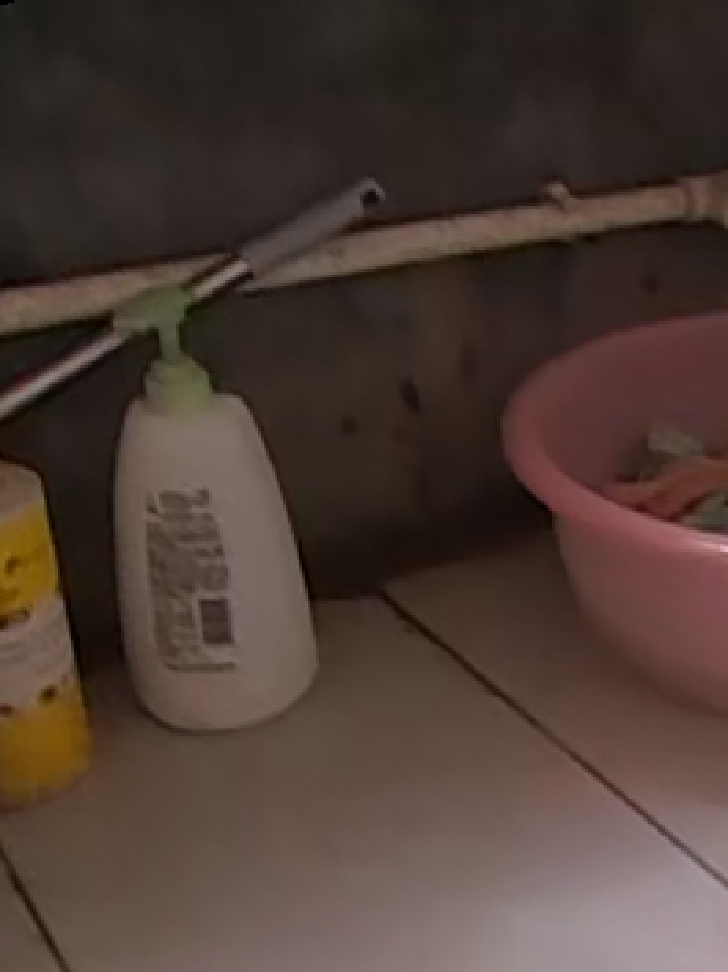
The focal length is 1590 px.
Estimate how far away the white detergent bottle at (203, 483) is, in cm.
92.4
